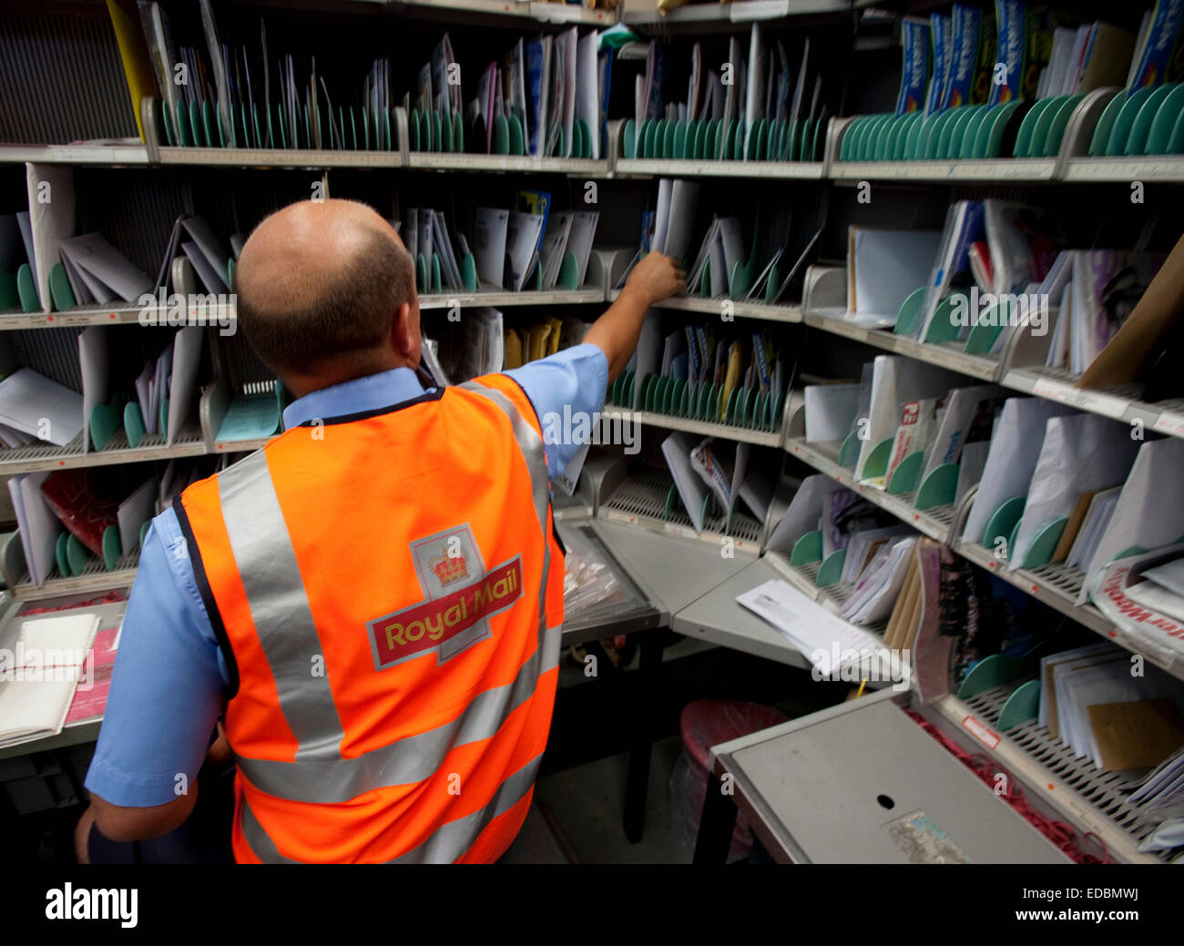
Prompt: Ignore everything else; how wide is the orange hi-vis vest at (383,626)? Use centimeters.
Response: 54.2 centimeters

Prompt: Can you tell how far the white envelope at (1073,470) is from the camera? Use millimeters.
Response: 1149 millimeters

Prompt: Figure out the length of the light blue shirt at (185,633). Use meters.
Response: 0.733 meters

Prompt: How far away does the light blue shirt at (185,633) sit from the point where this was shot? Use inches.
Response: 32.9 inches

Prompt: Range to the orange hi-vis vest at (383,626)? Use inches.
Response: 34.2 inches

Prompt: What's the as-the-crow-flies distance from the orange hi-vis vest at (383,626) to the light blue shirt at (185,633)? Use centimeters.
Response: 20.8 centimeters

